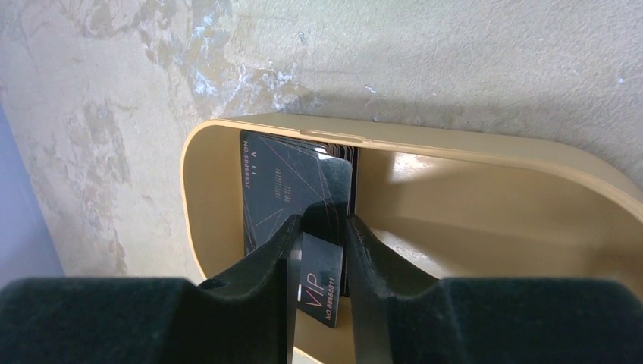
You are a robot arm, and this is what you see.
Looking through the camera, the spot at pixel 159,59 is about 0.23 m away.
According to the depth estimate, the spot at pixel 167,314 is 0.03 m from the camera.
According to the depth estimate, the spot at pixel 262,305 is 0.06 m from the camera.
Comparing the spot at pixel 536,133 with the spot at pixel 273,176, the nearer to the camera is the spot at pixel 536,133.
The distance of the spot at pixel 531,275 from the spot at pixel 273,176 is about 0.11 m.
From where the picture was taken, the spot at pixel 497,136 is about 0.11 m away.
